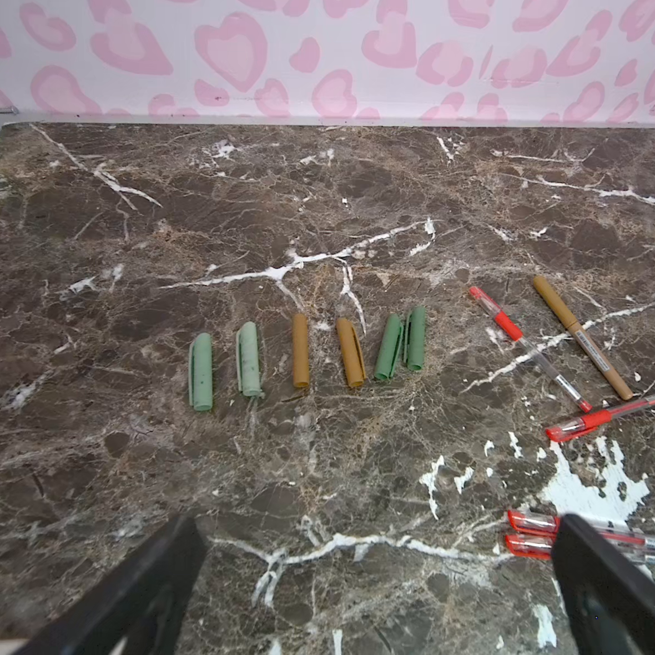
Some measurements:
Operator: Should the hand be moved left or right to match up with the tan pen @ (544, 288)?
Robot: right
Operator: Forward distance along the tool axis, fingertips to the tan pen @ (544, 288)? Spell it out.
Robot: thirty centimetres
